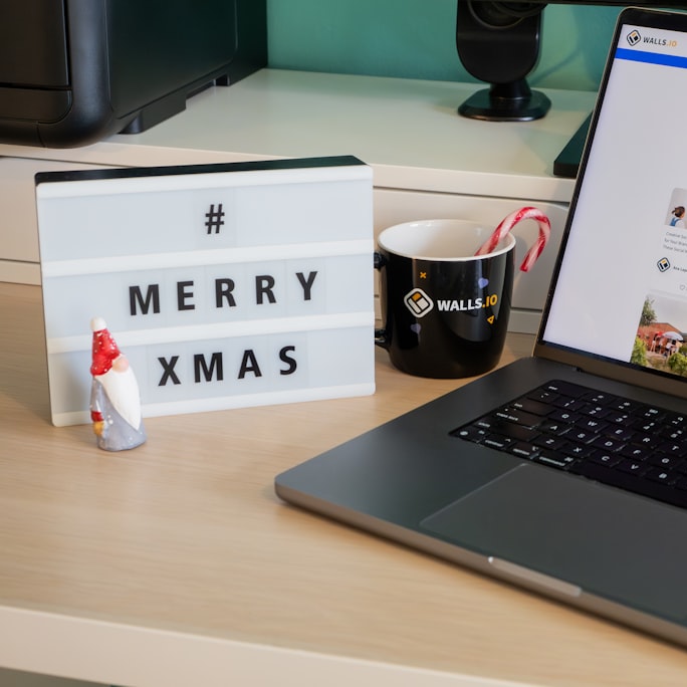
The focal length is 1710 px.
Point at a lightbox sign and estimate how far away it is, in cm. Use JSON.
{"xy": [210, 280], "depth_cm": 97.3}
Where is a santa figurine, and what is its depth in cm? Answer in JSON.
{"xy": [113, 394], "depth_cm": 92.5}
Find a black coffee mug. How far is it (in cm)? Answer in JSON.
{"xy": [444, 296], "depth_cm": 100.7}
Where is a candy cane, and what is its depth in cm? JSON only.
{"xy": [508, 228], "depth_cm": 104.3}
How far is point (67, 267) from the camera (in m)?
0.94
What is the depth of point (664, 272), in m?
1.00
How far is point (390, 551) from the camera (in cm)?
83.8
